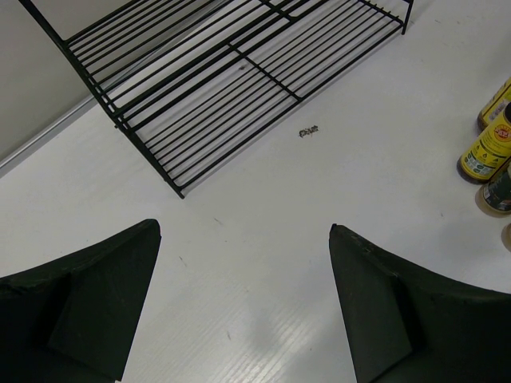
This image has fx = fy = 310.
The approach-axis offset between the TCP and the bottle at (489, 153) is 16.2 cm.
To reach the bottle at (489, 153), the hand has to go right.
